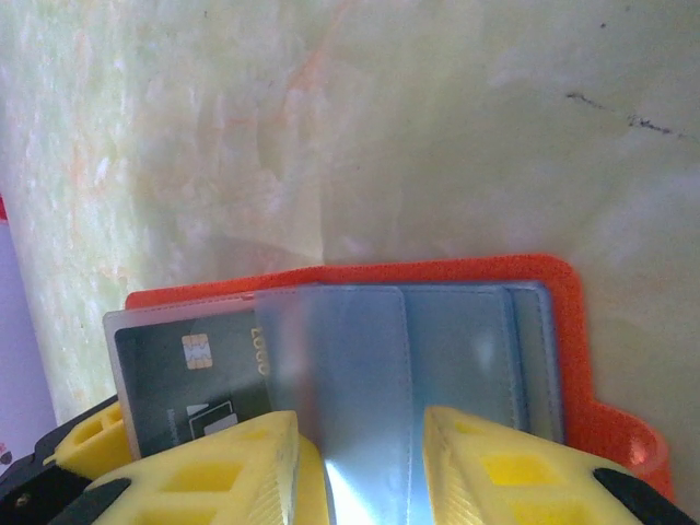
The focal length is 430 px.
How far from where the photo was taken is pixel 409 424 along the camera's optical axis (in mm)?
106

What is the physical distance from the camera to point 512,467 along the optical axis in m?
0.072

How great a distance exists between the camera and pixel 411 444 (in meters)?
0.106

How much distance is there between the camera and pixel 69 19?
23.2 cm

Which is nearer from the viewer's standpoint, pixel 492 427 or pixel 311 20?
pixel 492 427

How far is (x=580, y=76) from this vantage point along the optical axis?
7.5 centimetres

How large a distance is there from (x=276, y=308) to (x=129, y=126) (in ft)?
0.459

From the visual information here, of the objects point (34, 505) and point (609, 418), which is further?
point (34, 505)

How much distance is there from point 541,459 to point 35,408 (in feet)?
2.058

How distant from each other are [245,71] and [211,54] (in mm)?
21

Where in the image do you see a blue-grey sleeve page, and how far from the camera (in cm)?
(361, 361), 11.2 cm

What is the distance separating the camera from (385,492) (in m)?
0.113

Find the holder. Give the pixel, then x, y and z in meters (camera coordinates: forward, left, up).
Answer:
[438,268], at (0.102, -0.020, -0.001)

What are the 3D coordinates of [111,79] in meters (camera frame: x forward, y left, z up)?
(0.209, 0.120, 0.091)

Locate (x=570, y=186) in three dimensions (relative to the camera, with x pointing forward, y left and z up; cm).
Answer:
(8.0, -4.1, 1.4)

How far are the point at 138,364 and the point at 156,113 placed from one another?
110mm

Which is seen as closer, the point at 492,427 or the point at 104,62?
the point at 492,427

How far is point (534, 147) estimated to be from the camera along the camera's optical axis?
0.083 m

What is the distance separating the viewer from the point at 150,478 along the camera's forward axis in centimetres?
6.5
